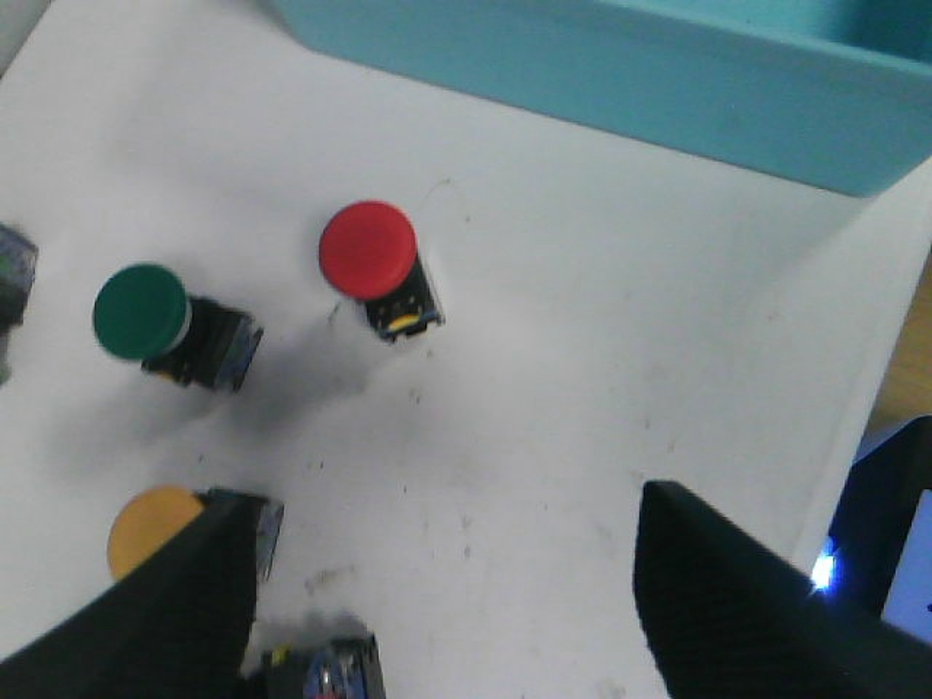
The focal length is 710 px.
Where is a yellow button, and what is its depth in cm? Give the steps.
Pixel: (153, 529)
Edges: (106, 557), (186, 489)
Apparent span = √((186 - 106)² + (557 - 489)²) = 105 px
True span ≈ 3.6 cm
Depth = focal length · true span / apparent span = 710 · 3.6 / 105 = 24.3 cm
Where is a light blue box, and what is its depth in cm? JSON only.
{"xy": [626, 80], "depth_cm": 29.0}
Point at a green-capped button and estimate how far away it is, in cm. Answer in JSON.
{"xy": [140, 309], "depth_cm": 28.0}
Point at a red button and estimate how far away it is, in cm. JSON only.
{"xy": [367, 248], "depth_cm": 27.2}
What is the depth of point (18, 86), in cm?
40.2
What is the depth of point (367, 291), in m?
0.27
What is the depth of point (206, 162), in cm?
37.4
